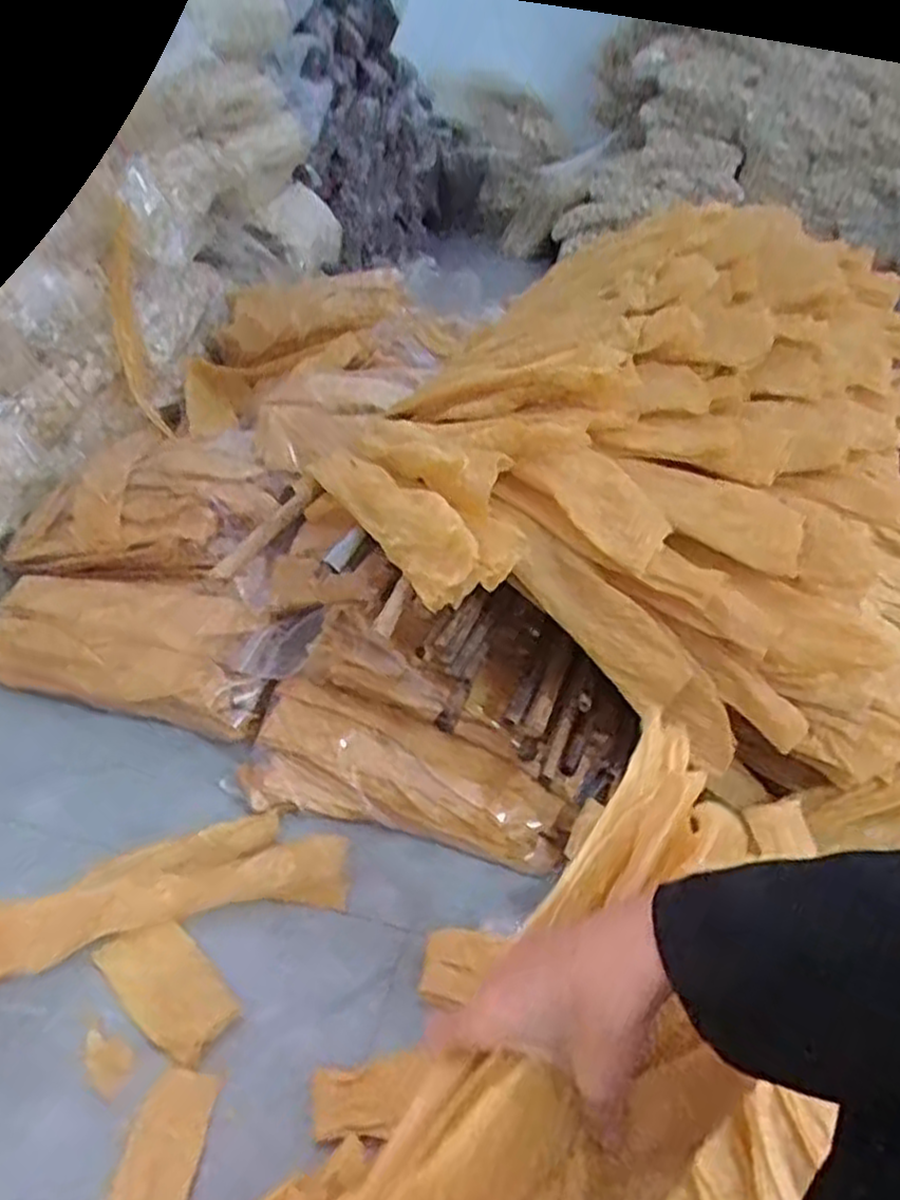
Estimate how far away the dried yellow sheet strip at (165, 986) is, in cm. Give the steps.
Edge pixels: (104, 942), (198, 1061)
Real size ~ 14.1 cm
Size in pixels = sqrt((198 - 104)**2 + (1061 - 942)**2) = 152 px
Focal length ~ 810 px
Depth = focal length * real size / size in pixels = 810 * 14.1 / 152 = 75.1 cm
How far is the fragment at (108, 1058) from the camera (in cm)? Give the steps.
Edge pixels: (105, 1033), (105, 1099)
Real size ~ 5.7 cm
Size in pixels = 1099 - 1033 = 66 px
Depth = focal length * real size / size in pixels = 810 * 5.7 / 66 = 70.0 cm
